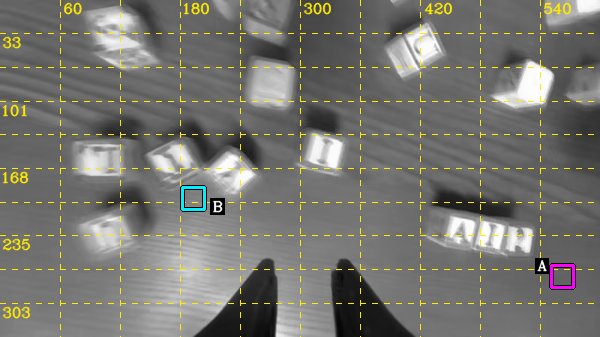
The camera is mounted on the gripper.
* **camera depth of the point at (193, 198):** 25.2 cm.
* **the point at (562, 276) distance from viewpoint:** 32.3 cm.
